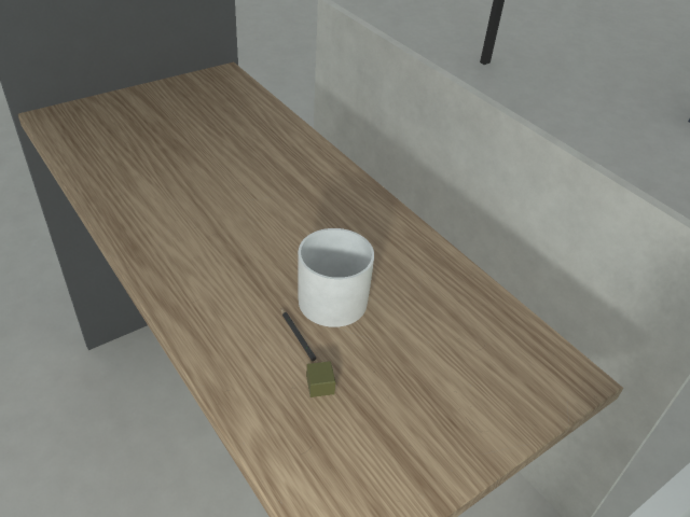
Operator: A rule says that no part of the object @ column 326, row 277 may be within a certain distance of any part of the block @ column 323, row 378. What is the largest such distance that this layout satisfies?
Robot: 86 mm.
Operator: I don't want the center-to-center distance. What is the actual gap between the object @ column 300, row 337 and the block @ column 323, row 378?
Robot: 23 mm.
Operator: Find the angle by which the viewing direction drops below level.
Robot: 42 degrees.
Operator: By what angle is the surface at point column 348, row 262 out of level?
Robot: 89 degrees.
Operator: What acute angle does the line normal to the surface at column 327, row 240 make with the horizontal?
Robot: 0 degrees.
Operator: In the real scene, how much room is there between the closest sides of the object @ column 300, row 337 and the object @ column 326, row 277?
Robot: 22 mm.
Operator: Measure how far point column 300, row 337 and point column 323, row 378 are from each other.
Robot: 97 mm.
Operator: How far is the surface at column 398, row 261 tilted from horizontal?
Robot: 0 degrees.
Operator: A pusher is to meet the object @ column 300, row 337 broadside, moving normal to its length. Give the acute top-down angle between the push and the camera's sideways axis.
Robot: 33 degrees.
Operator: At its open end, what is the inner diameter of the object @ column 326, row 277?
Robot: 103 mm.
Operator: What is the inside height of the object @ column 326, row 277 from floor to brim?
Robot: 100 mm.
